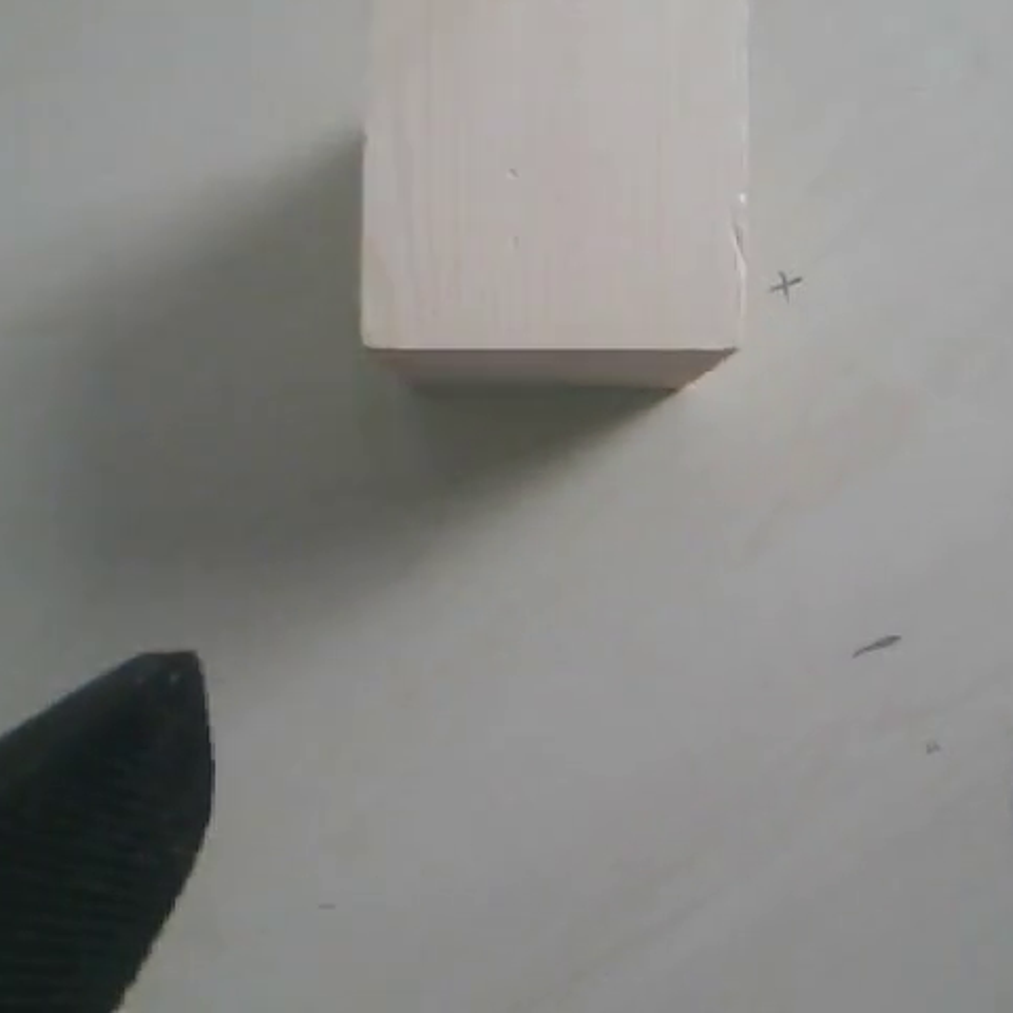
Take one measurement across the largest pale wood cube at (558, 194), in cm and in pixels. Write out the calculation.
Real size ≈ 8.0 cm
Endpoints: (364, 194), (746, 194)
Apparent size = 746 - 364 = 382 px
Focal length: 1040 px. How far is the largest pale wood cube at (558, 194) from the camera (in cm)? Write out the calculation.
Distance from the camera = focal length * real size / apparent size = 1040 * 8.0 / 382 = 21.8 cm
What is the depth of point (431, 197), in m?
0.216
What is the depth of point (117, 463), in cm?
28.3
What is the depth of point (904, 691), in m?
0.299
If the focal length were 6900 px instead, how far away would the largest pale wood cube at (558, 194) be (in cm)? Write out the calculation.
Distance from the camera = focal length * real size / apparent size = 6900 * 8.0 / 382 = 144.5 cm
